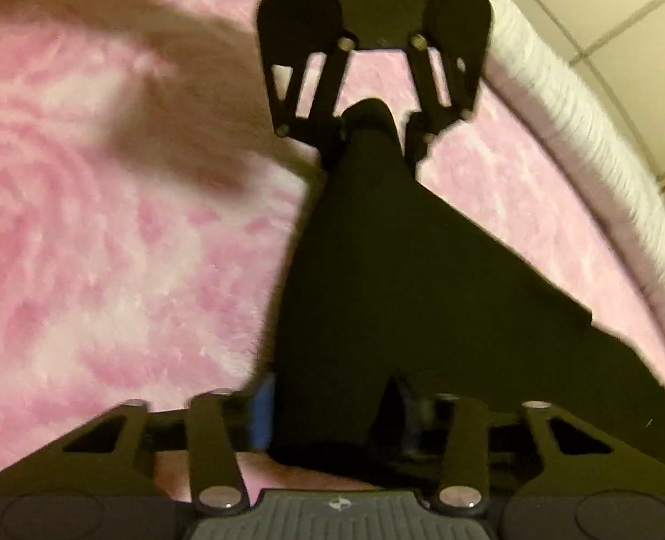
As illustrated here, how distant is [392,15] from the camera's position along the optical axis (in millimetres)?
210

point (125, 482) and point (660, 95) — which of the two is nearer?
point (125, 482)

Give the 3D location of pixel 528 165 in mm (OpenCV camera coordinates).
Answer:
(310, -169, 575)

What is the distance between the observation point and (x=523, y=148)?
1.973 feet

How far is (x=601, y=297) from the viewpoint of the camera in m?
0.541

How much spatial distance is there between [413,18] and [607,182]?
2.349 ft

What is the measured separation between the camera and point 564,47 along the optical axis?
157.1 cm

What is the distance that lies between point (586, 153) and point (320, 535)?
867 mm

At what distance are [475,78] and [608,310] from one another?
0.496 metres

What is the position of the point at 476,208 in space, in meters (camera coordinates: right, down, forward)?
(0.138, -0.060, 0.369)

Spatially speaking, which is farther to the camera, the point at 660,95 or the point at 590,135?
the point at 660,95

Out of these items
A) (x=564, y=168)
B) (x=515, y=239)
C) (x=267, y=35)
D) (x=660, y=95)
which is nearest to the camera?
(x=267, y=35)

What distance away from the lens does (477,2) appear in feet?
0.669

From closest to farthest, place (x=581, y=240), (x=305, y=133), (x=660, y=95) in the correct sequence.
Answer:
(x=305, y=133)
(x=581, y=240)
(x=660, y=95)

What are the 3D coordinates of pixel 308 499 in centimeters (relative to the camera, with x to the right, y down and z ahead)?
(-0.4, 3.6, 5.6)

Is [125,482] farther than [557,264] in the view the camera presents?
No

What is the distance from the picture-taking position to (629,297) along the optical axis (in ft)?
2.268

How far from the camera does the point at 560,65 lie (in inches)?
28.53

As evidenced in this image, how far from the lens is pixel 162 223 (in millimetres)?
180

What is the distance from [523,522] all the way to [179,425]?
0.072 meters

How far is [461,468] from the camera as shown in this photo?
63 millimetres

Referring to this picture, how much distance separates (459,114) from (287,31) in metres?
0.136

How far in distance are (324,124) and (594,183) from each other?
722mm
